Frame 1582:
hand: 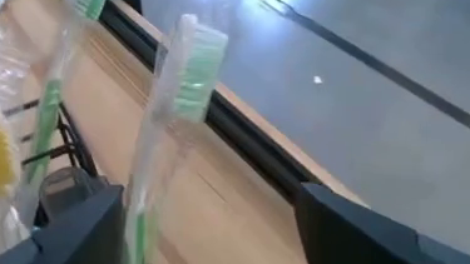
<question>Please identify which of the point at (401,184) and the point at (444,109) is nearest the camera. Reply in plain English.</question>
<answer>In this photo, of the point at (401,184) and the point at (444,109), the one closer to the camera is the point at (401,184).</answer>
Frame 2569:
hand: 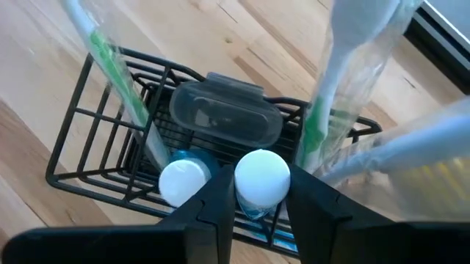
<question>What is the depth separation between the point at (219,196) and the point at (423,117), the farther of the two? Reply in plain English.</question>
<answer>From the viewpoint, the point at (423,117) is farther than the point at (219,196) by approximately 0.14 metres.</answer>
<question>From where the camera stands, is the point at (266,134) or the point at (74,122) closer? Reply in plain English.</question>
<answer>Of the point at (266,134) and the point at (74,122), the shallower in depth is the point at (266,134).</answer>
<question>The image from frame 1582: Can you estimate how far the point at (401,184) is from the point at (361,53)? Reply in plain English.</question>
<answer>The point at (361,53) and the point at (401,184) are 0.72 metres apart.</answer>
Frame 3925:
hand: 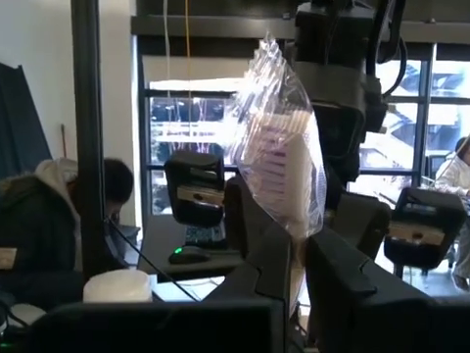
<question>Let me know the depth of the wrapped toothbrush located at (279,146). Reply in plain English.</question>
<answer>Relative to the camera, the wrapped toothbrush located at (279,146) sits at a depth of 0.08 metres.</answer>
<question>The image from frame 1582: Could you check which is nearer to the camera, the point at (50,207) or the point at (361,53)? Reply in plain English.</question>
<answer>Comparing the point at (50,207) and the point at (361,53), the smaller distance from the camera belongs to the point at (50,207).</answer>
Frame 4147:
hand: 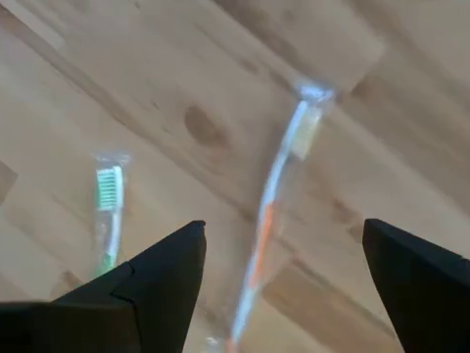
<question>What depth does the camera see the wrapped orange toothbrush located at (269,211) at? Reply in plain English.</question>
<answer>The wrapped orange toothbrush located at (269,211) sits 0.21 metres from the camera.</answer>
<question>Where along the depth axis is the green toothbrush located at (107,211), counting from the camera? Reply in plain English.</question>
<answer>Relative to the camera, the green toothbrush located at (107,211) sits at a depth of 0.23 metres.</answer>
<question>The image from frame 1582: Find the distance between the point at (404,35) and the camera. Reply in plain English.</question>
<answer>The photo places the point at (404,35) at a depth of 2.05 metres.</answer>
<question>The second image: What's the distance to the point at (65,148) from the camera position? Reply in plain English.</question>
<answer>Along the camera's viewing axis, the point at (65,148) is 0.21 metres out.</answer>
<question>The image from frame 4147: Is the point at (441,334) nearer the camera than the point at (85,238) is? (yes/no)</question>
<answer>Yes.</answer>
